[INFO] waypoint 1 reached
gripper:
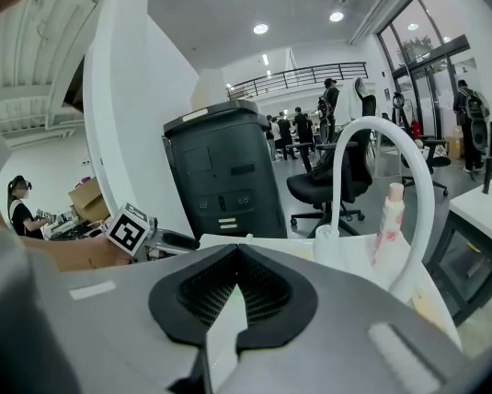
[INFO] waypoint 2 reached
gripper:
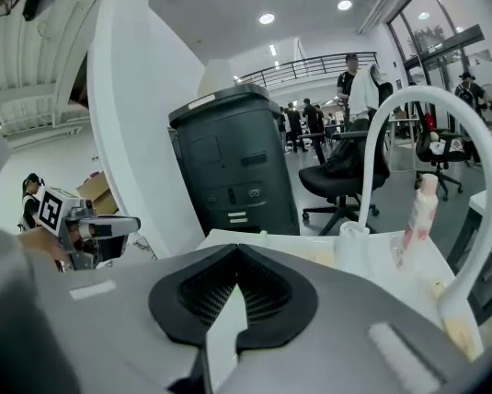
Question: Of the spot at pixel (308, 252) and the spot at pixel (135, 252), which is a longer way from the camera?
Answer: the spot at pixel (135, 252)

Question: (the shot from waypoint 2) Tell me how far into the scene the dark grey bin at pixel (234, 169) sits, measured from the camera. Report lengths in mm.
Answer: ~634 mm

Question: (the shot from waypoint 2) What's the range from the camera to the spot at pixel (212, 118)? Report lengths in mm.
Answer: ~550 mm

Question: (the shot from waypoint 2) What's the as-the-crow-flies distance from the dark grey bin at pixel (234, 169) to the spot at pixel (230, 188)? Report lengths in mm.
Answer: ~96 mm

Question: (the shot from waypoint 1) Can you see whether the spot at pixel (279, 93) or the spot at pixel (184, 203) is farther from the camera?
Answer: the spot at pixel (279, 93)

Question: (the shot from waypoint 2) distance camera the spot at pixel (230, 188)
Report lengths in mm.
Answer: ~676 mm

